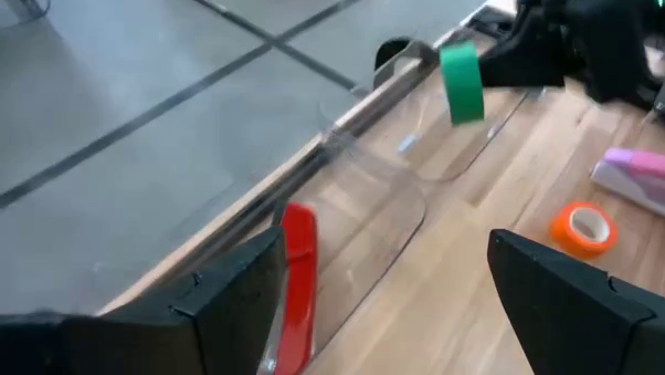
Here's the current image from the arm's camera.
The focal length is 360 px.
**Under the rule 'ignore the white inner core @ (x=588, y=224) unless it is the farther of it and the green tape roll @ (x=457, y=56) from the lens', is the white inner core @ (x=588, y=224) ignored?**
no

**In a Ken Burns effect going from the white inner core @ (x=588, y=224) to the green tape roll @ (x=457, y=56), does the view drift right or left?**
left

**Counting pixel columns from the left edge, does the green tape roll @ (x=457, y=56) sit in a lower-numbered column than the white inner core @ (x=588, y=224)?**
yes

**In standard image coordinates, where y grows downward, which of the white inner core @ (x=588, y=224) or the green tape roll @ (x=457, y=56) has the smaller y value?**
the green tape roll

